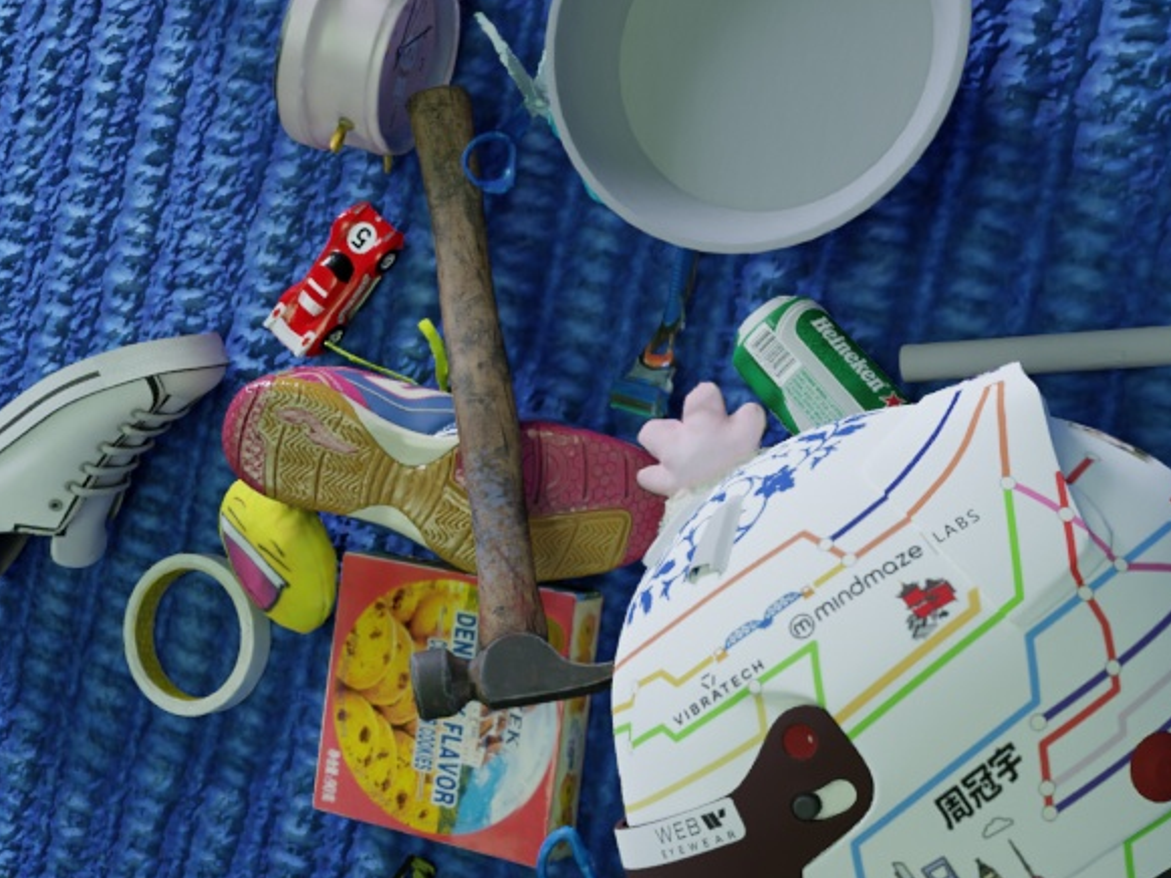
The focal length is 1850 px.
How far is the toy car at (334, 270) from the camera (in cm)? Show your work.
Opposite edges: (382, 216), (287, 348)
True size ~ 9.2 cm
Apparent size = sqrt((382 - 287)**2 + (348 - 216)**2) = 163 px
Depth = focal length * true size / apparent size = 1850 * 9.2 / 163 = 104.4 cm
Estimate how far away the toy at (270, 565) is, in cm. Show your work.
Opposite edges: (240, 480), (311, 632)
True size ~ 9.3 cm
Apparent size = sqrt((311 - 240)**2 + (632 - 480)**2) = 168 px
Depth = focal length * true size / apparent size = 1850 * 9.3 / 168 = 102.4 cm
